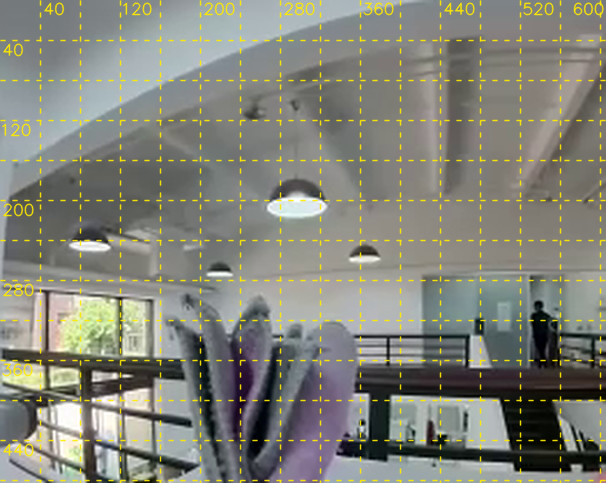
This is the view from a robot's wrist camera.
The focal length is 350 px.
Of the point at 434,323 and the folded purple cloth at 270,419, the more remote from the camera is the point at 434,323.
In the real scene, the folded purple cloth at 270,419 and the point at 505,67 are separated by 4.46 m, point to point.
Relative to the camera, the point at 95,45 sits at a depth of 1.83 m.
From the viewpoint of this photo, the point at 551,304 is 5.31 m away.
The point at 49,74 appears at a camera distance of 2.01 m.
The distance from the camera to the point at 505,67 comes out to 3.47 m.
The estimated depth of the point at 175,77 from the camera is 1.47 m.
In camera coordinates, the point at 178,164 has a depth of 4.89 m.
